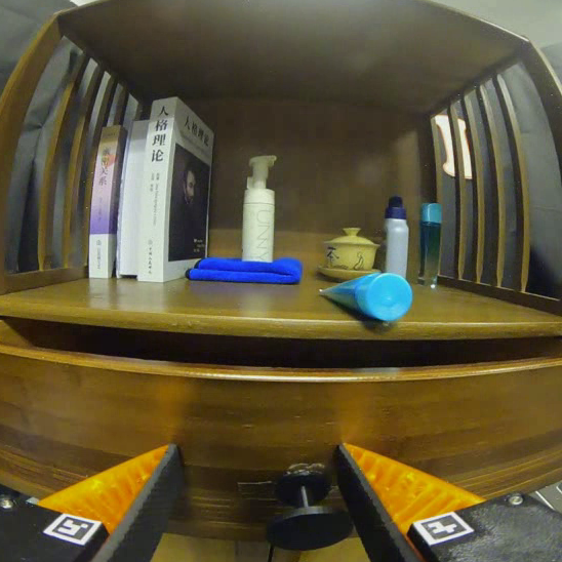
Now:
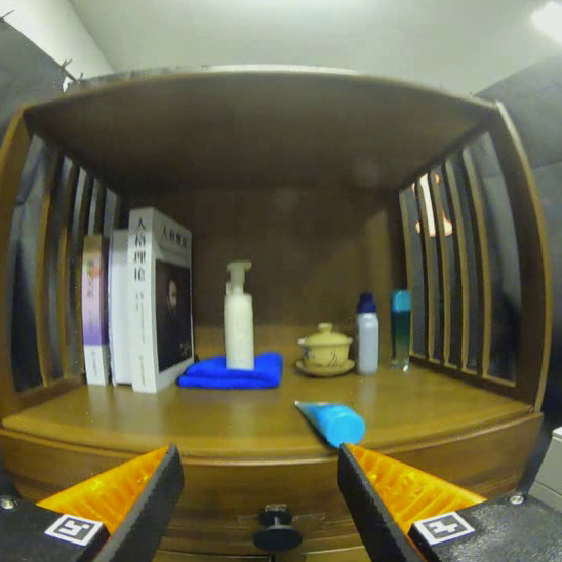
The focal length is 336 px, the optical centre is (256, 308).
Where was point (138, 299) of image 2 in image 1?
[154, 181]
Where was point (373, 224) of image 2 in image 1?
[404, 143]
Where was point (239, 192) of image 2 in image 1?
[266, 103]
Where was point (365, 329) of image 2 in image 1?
[394, 234]
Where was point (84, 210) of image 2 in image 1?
[104, 109]
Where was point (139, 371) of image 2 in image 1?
[147, 258]
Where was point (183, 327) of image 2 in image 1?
[198, 224]
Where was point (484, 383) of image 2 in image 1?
[523, 298]
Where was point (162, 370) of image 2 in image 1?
[172, 260]
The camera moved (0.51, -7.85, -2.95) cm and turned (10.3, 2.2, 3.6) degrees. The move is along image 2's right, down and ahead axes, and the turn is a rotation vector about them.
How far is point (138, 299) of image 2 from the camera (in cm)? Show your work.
Match in image 1: (154, 181)
Lens distortion: too large to triangulate
Estimated depth ≈ 40.4 cm
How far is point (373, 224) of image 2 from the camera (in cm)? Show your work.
Match in image 1: (404, 143)
Lens distortion: too large to triangulate
Estimated depth ≈ 59.9 cm
